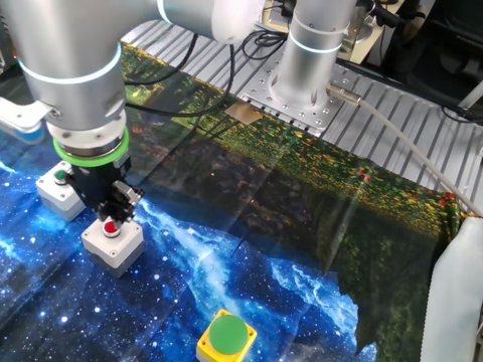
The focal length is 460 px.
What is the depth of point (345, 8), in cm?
94.1
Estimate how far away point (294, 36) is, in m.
1.03
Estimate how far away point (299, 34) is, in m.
1.01
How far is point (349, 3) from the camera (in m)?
0.94
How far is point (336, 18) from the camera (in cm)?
95.4
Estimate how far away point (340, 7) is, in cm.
93.4
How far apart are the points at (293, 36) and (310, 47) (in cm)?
5.0
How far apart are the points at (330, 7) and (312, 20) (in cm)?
4.8
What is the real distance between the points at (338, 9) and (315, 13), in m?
0.05
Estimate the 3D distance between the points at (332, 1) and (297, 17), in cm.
9.6
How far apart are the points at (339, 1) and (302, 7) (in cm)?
8.3
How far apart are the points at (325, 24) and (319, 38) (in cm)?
3.6
